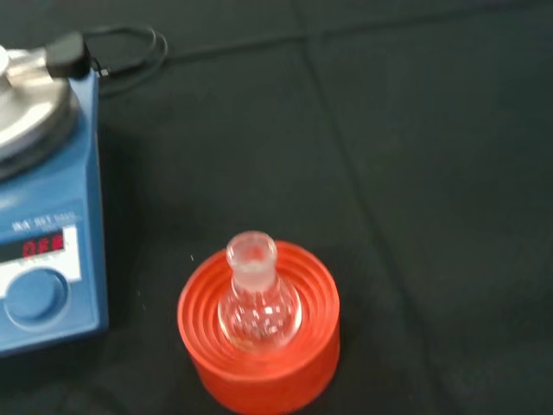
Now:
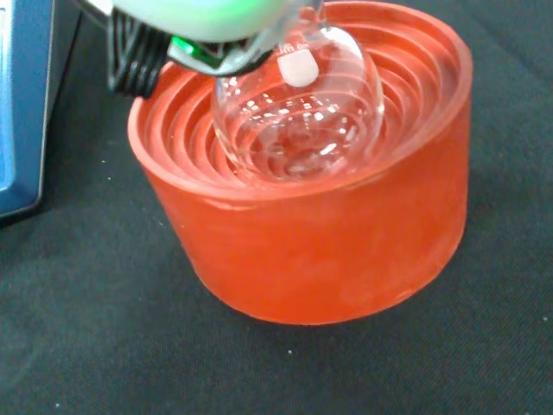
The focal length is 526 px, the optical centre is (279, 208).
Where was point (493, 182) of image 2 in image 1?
[354, 334]
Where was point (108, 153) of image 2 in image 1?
[140, 287]
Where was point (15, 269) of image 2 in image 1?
[98, 371]
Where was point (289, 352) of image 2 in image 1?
out of view
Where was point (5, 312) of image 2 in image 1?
[99, 400]
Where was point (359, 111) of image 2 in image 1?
[289, 316]
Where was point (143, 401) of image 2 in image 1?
out of view
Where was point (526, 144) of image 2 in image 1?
[373, 310]
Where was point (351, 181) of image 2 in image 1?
[282, 372]
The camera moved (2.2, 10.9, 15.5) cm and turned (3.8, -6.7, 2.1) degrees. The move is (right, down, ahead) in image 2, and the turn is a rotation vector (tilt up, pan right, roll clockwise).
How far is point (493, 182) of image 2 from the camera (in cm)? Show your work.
Same point in image 1: (354, 334)
Lens distortion: small
Without the rotation = (354, 334) rotated by (-3.8, 6.7, -2.1) degrees = (426, 371)
Parallax in y = 371 - 182 = 189 px
Pixels from centre = 371 - 208 = 163 px
Depth = (focal length × move down - pixels from centre × move ahead) / parallax = (526 × 10.9 - 163 × 15.5) / 189 = (5733.4 - 2526.5) / 189 = 3206.9 / 189 = 17.0 cm
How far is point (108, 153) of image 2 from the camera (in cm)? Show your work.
Same point in image 1: (140, 287)
Lens distortion: small
Without the rotation = (140, 287) rotated by (-3.8, 6.7, -2.1) degrees = (206, 325)
Parallax in y = 325 - 153 = 172 px
Pixels from centre = 325 - 208 = 117 px
Depth = (focal length × move down - pixels from centre × move ahead) / parallax = (526 × 10.9 - 117 × 15.5) / 172 = (5733.4 - 1813.5) / 172 = 3919.9 / 172 = 22.8 cm
